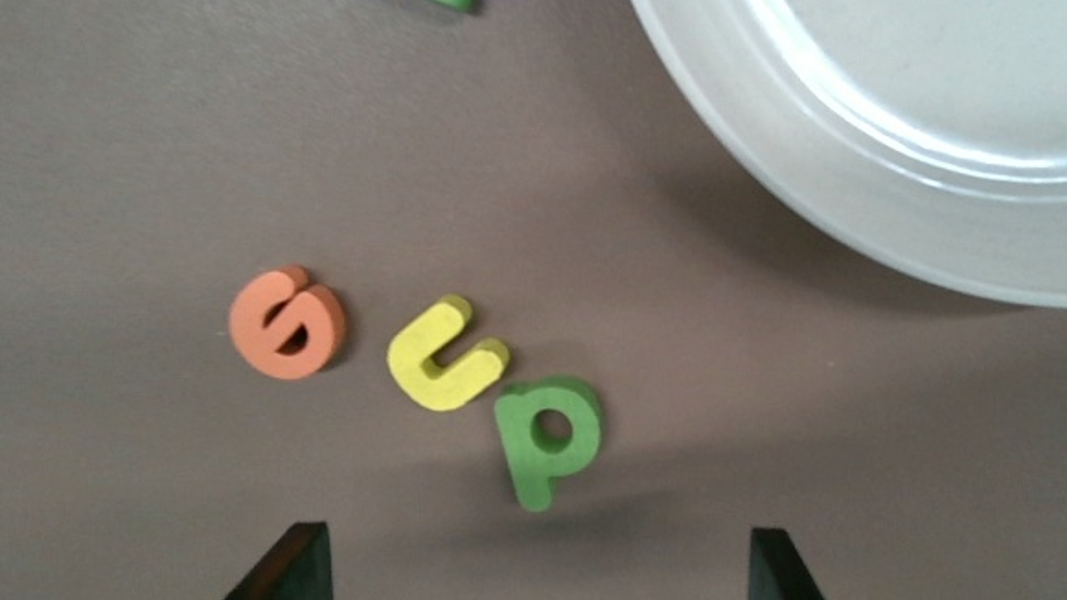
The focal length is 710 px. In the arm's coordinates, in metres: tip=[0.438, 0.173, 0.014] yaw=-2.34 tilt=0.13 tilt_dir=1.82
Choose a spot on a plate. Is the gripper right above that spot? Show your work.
Plate: pixel (922, 34)
Going straight down, the gripper lands at: (554, 506)
Offset right in the picture ≈ 0.079 m
Offset up in the picture ≈ 0.113 m
Picture right, in the arm's axes = (cos(yaw), sin(yaw)) = (cos(-2.34), sin(-2.34)) = (-0.696, -0.718)
Picture up, in the arm's axes = (-sin(yaw), cos(yaw)) = (0.718, -0.696)
Move = offset right × picture right + offset up × picture up = 0.079 × (-0.696, -0.718) + 0.113 × (0.718, -0.696) = (0.026, -0.135) m
New position = tip + move = (0.438, 0.173) + (0.026, -0.135) = (0.464, 0.038) m
Length of the move = √(0.026² + (-0.135)²) = 0.137 m
Lined up (within 0.02 m)? 0.137 ≥ 0.02, so no
